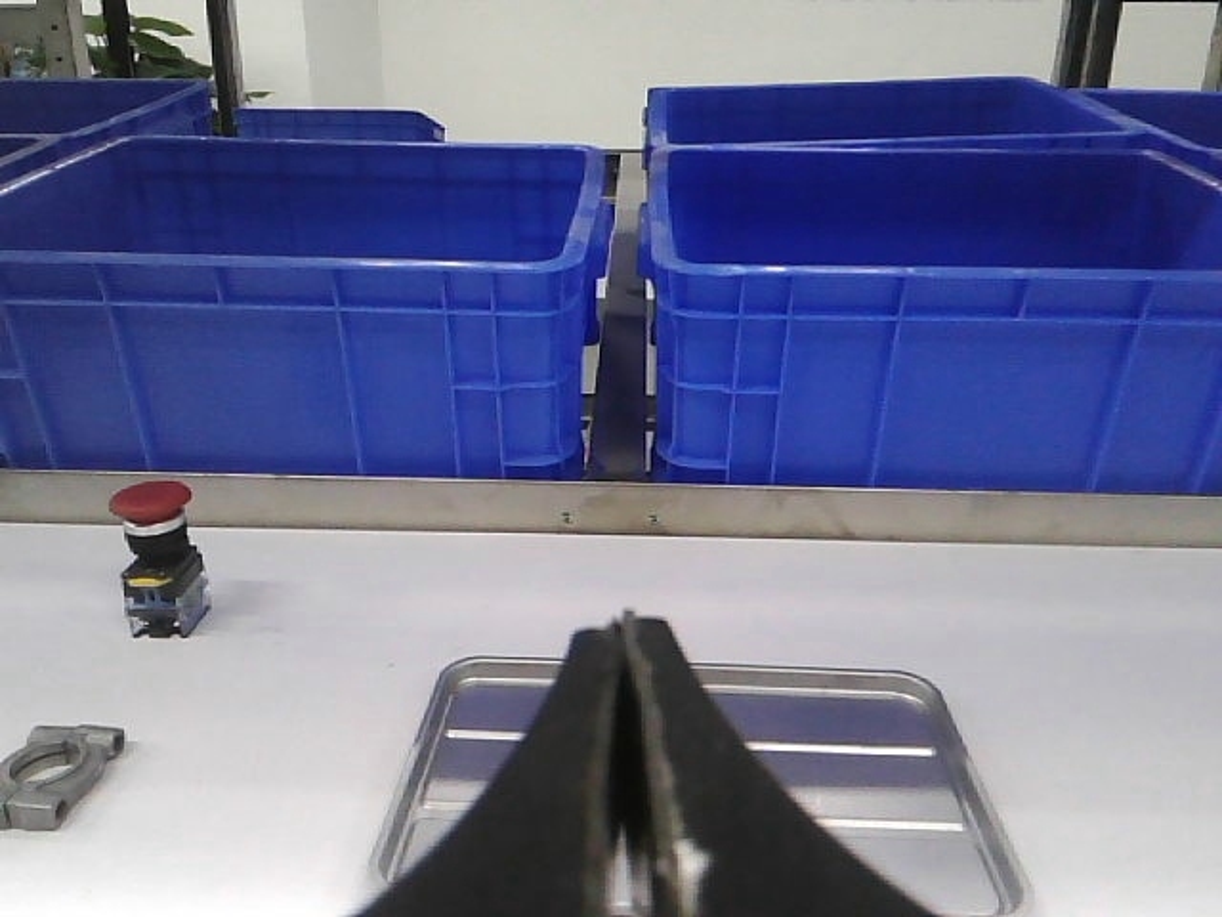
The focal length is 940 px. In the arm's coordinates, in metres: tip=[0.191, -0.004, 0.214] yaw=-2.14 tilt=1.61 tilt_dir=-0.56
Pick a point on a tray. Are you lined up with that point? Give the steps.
Tray: pixel (898, 698)
Going straight down, the gripper lands: below the picture
Error right in the picture ≈ 0.132 m
Error up in the picture ≈ 0.287 m
Picture right, in the arm's axes = (cos(yaw), sin(yaw)) = (cos(-2.14), sin(-2.14)) = (-0.539, -0.842)
Picture up, in the arm's axes = (-sin(yaw), cos(yaw)) = (0.842, -0.539)
Move = error right × picture right + error up × picture up = 0.132 × (-0.539, -0.842) + 0.287 × (0.842, -0.539) = (0.171, -0.266) m
New position = tip + move = (0.191, -0.004) + (0.171, -0.266) = (0.362, -0.270) m
Distance to move = √(0.171² + (-0.266)²) = 0.316 m
Lined up (within 0.02 m)? 0.316 ≥ 0.02, so no
